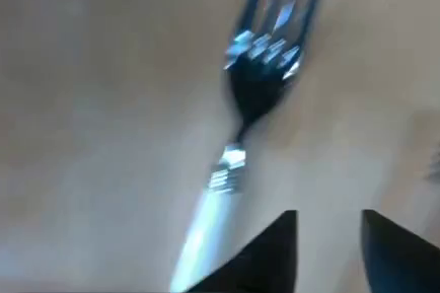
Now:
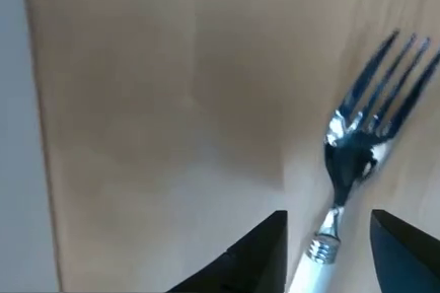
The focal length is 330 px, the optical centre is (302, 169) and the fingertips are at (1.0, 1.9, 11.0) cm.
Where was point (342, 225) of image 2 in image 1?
[247, 156]
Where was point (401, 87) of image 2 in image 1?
[293, 16]
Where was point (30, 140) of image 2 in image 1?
out of view
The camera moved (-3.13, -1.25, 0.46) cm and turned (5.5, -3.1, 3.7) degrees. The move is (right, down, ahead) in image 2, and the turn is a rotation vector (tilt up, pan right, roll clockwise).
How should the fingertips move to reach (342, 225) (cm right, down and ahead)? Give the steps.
In image 1: (247, 156)
Lens distortion: small
Corrected for the turn = (247, 156) rotated by (-5.5, 3.1, -3.7) degrees = (265, 191)
Parallax in x = 265 - 342 = -77 px
Pixels from centre = 265 - 302 = -37 px
Depth = (focal length · move right - pixels from centre · move ahead) / parallax = (330 · (-3.13) - (-37) · 0.46) / (-77) = (-1032.9 - (-17.02)) / (-77) = -1015.88 / (-77) = 13.2 cm
Right of the camera = (x - centre x) · depth / focal length = (342 - 302) · 13.2 / 330 = 1.6 cm
Down from the camera = (y - centre y) · depth / focal length = (225 - 169) · 13.2 / 330 = 2.2 cm
From the fingertips = (right, down, depth) - fingertips = (1.6, 2.2, 13.2) - (1.0, 1.9, 11.0) = (0.6, 0.3, 2.2) cm
Between the fingers? no
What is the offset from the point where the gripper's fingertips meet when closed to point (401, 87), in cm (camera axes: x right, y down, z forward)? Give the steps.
In image 1: (293, 16)
Lens distortion: small
Corrected for the turn = (293, 16) rotated by (-5.5, 3.1, -3.7) degrees = (302, 53)
Parallax in x = 302 - 401 = -99 px
Pixels from centre = 302 - 302 = 0 px
Depth = (focal length · move right - pixels from centre · move ahead) / parallax = (330 · (-3.13) - 0 · 0.46) / (-99) = (-1032.9 - 0) / (-99) = -1032.9 / (-99) = 10.4 cm
Right of the camera = (x - centre x) · depth / focal length = (401 - 302) · 10.4 / 330 = 3.1 cm
Down from the camera = (y - centre y) · depth / focal length = (87 - 169) · 10.4 / 330 = -2.6 cm
From the fingertips = (right, down, depth) - fingertips = (3.1, -2.6, 10.4) - (1.0, 1.9, 11.0) = (2.1, -4.5, -0.6) cm
Between the fingers? no
